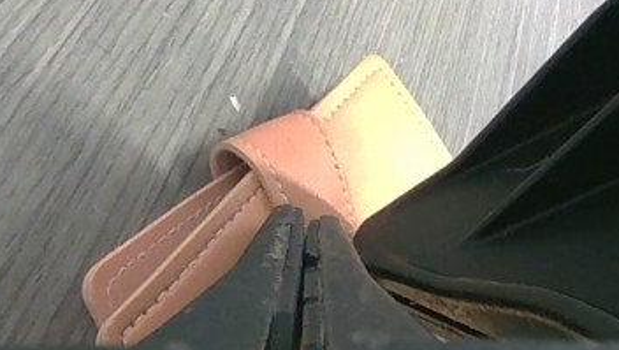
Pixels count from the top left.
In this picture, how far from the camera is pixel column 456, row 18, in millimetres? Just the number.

280

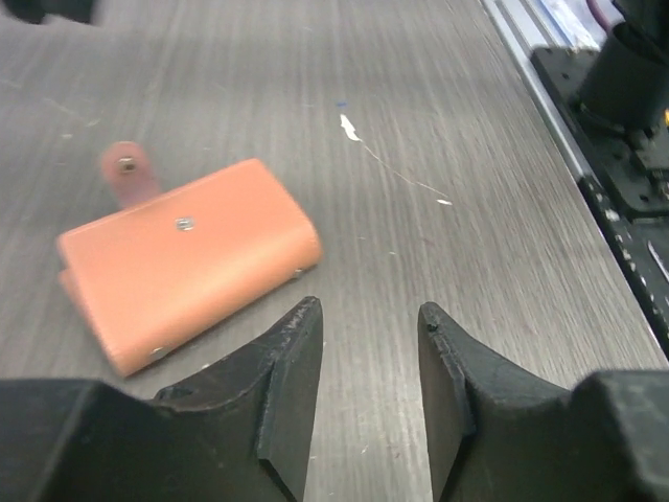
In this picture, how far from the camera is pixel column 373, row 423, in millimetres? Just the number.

194

